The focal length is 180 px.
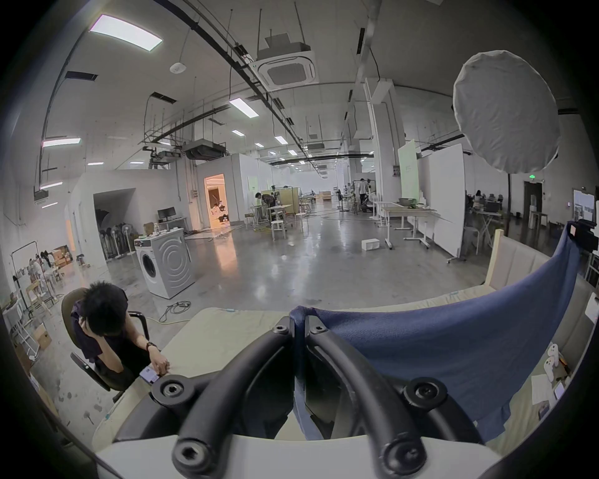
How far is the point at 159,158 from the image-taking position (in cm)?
482.2

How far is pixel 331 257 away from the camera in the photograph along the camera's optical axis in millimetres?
2947

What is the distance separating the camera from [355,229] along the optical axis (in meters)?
4.603

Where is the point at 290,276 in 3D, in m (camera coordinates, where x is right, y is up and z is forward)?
(-0.131, -0.497, 2.406)

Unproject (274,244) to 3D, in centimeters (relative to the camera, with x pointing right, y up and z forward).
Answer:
(-56.2, -10.4, 395.1)

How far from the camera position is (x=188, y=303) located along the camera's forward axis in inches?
70.53

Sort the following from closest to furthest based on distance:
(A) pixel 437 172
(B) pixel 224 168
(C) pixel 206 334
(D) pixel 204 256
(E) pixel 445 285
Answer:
(C) pixel 206 334 < (E) pixel 445 285 < (A) pixel 437 172 < (D) pixel 204 256 < (B) pixel 224 168

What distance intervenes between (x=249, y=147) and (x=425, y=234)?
7.571m

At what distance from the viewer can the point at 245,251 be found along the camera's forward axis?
3.688 meters

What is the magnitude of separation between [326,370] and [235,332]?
2.985ft

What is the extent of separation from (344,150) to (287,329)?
790.5 cm

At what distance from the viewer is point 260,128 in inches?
242.21

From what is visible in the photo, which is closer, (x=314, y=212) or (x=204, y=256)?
(x=204, y=256)

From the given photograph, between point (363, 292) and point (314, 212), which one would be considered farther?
point (314, 212)

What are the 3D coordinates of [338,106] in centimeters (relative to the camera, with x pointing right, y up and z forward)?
(146.0, 509.1, 539.8)

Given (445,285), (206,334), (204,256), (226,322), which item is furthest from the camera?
(204,256)

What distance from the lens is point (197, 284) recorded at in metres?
2.306

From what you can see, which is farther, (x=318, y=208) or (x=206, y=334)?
(x=318, y=208)

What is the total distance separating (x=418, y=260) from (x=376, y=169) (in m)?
4.204

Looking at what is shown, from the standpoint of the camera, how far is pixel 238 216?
6752 mm

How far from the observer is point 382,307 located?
0.886 m

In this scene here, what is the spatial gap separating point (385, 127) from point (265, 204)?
193.08 inches

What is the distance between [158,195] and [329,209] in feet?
22.093
